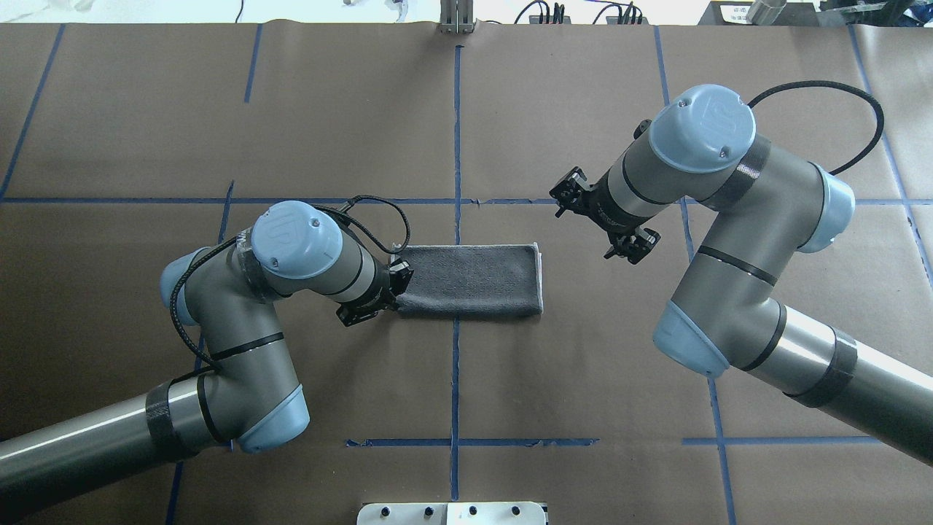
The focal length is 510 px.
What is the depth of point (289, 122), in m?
0.951
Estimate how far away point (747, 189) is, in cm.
45.5
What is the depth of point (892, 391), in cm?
44.9
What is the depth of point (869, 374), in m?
0.452
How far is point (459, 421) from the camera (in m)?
0.767
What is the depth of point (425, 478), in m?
0.737
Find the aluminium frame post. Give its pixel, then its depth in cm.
(455, 16), 99.2 cm
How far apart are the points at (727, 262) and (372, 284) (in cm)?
39.7
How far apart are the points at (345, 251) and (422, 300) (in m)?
0.291
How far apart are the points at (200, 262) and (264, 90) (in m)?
0.572
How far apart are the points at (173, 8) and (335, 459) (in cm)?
110.3
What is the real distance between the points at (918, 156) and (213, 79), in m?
1.330
